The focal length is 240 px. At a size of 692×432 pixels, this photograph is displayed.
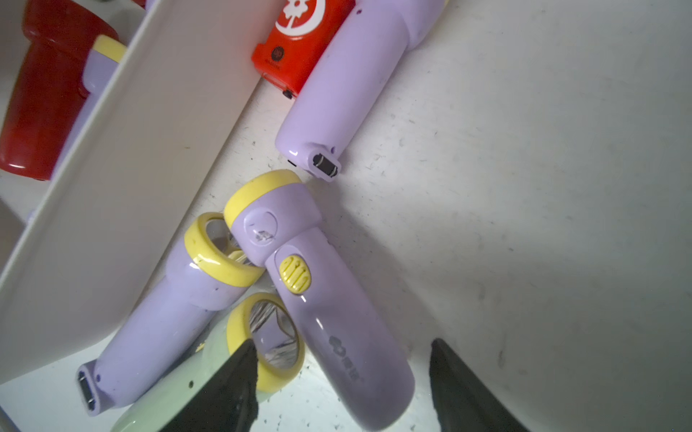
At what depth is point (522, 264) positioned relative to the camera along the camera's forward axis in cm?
12.8

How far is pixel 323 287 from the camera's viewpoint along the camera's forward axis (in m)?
0.111

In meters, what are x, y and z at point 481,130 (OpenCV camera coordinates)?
(0.078, -0.044, 0.138)

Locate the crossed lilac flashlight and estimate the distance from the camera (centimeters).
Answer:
(299,284), 11.1 centimeters

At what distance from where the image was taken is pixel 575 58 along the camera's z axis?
0.132 metres

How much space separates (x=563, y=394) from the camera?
4.68 inches

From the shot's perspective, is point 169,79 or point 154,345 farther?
point 154,345

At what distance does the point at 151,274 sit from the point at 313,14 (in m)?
0.191

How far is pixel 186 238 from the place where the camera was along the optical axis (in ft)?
0.396

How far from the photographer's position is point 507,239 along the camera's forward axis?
0.428 ft

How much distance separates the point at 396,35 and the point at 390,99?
0.116 feet

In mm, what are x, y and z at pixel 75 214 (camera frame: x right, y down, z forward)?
(-117, 0, 106)

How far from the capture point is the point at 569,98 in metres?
0.131

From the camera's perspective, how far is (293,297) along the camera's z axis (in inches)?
4.45

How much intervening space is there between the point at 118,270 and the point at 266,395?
0.108 m

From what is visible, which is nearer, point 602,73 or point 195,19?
point 195,19

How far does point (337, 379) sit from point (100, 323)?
14.8cm

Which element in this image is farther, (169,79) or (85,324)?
(85,324)
